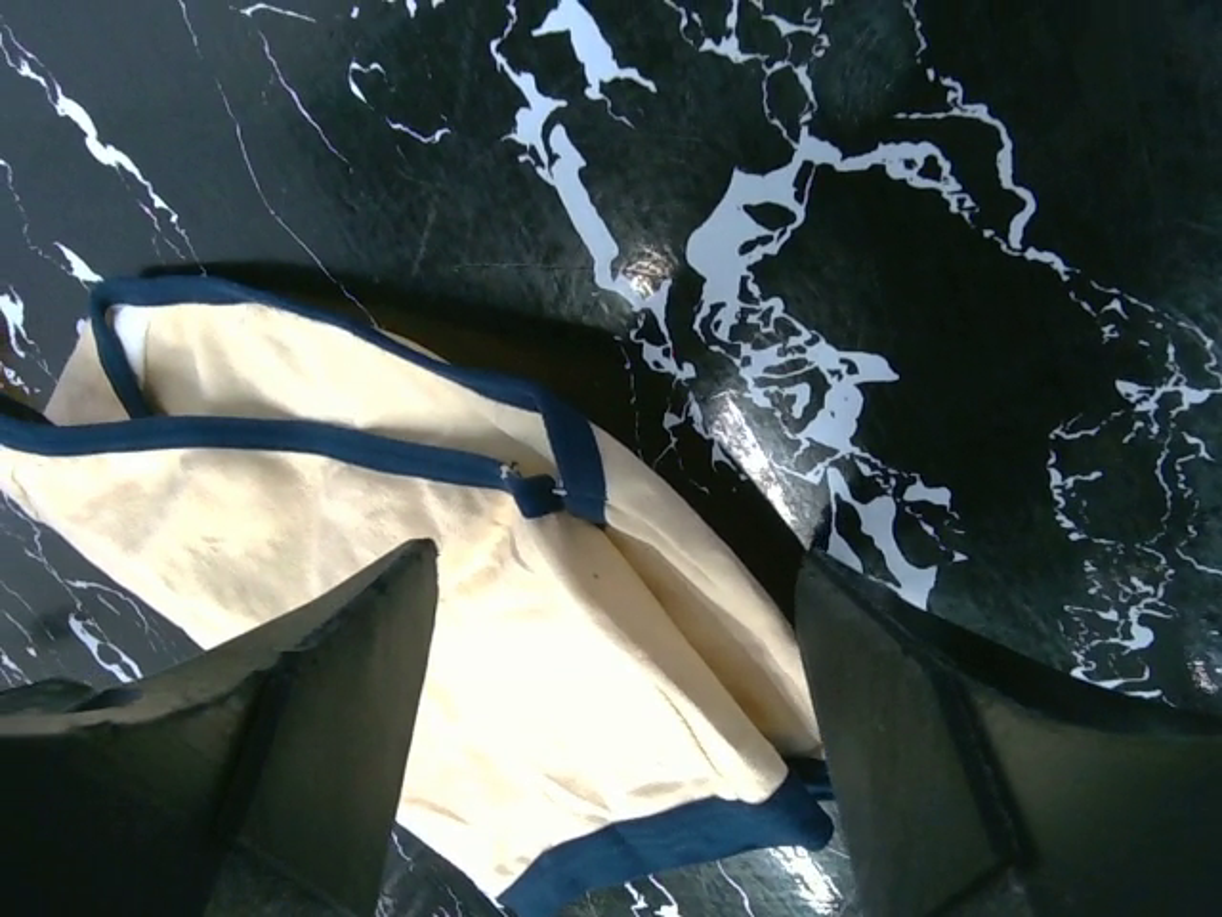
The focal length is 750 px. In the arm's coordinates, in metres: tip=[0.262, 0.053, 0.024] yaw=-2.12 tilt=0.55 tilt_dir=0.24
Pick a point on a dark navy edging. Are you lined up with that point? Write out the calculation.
Dark navy edging: at (289, 436)
Where the gripper would land: (609, 564)
Gap right in the image ≈ -0.090 m
Gap up in the image ≈ 0.009 m
Image right, in the arm's axes = (cos(yaw), sin(yaw)) = (cos(-2.12), sin(-2.12)) = (-0.522, -0.853)
Image up, in the arm's axes = (-sin(yaw), cos(yaw)) = (0.853, -0.522)
Move = gap right × image right + gap up × image up = -0.090 × (-0.522, -0.853) + 0.009 × (0.853, -0.522) = (0.055, 0.072) m
Target = tip + move = (0.262, 0.053) + (0.055, 0.072) = (0.317, 0.125) m
Distance to move = √(0.055² + 0.072²) = 0.091 m
Lined up (within 0.02 m)? 0.091 ≥ 0.02, so no
